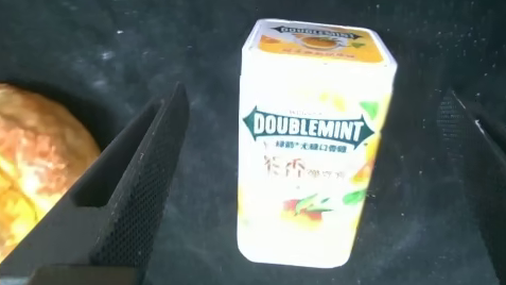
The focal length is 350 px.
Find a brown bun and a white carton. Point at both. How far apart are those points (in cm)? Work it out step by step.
Brown bun: pixel (9, 172), depth: about 11.7 cm
White carton: pixel (309, 140), depth: about 9.3 cm
Difference in the image plane: about 10.2 cm
Depth difference = 11.7 - 9.3 = 2.4 cm
Straight-line distance = sqrt(difference in the image plane^2 + depth difference^2) = sqrt(10.2^2 + 2.4^2) = 10.5 cm
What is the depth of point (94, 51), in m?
0.129
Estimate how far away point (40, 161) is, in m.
0.121
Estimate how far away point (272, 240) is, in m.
0.112
